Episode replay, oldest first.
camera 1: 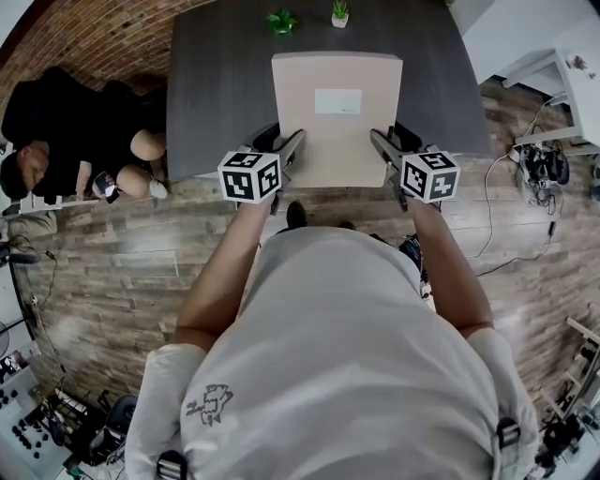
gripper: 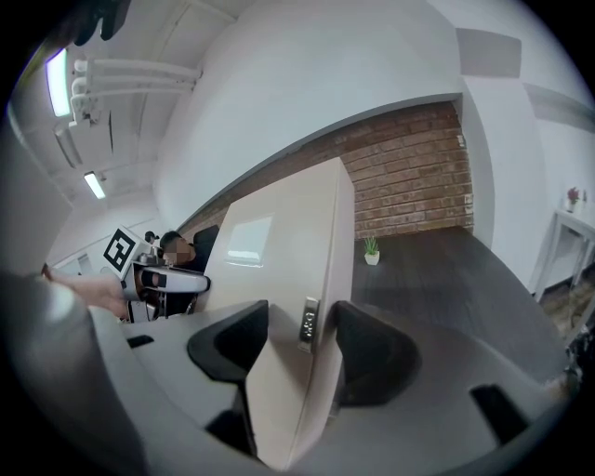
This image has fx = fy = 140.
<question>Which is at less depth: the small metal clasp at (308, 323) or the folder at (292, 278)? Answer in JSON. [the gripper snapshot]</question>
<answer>{"value": "small metal clasp"}</answer>
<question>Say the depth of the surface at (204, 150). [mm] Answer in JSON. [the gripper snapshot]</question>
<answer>{"value_mm": 1080}</answer>
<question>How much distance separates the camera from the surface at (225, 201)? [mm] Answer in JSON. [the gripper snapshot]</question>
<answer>{"value_mm": 1410}</answer>
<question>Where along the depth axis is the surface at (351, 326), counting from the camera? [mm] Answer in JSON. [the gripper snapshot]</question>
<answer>{"value_mm": 71}</answer>
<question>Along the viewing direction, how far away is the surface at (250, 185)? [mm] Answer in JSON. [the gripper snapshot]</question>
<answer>{"value_mm": 1149}</answer>
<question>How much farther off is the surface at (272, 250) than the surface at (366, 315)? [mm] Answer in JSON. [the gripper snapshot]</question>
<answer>{"value_mm": 59}</answer>
